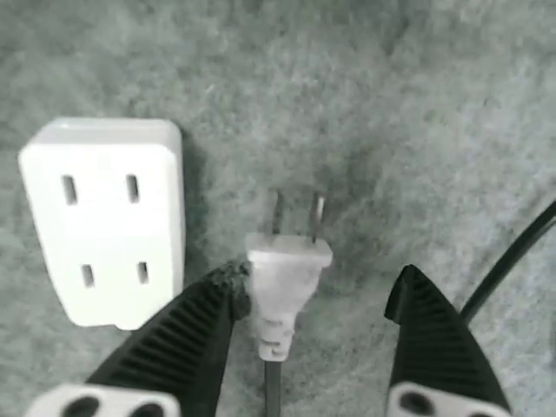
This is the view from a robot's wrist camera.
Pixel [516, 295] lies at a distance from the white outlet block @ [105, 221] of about 0.140m.
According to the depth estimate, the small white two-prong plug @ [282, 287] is 0.110m from the camera.
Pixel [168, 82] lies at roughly 0.095m from the camera.
